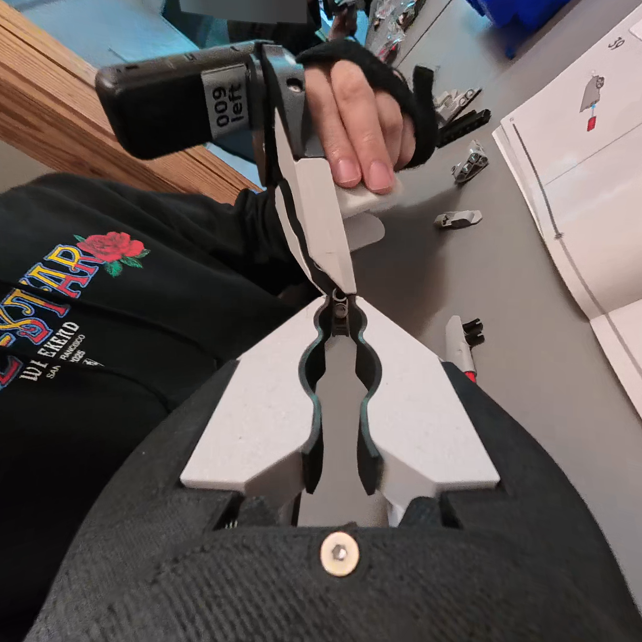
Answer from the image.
Quick check: how far is the table at <539, 422> from the small dark connector at <338, 311>?
(a) 14.9 cm (b) 23.0 cm (c) 9.7 cm
Answer: (c)
need distance the grey panel at <457, 342> to the spot at pixel <451, 439>
(a) 11.7 cm (b) 87.1 cm (c) 22.9 cm (d) 44.6 cm
Answer: (a)
camera to the open manual at <623, 191> longer than camera to the grey panel at <457, 342>?
(a) Yes (b) No
Answer: (b)
From this vantage point, how far off is the small dark connector at <338, 311>?
(a) 14.0 cm (b) 23.7 cm
Answer: (a)
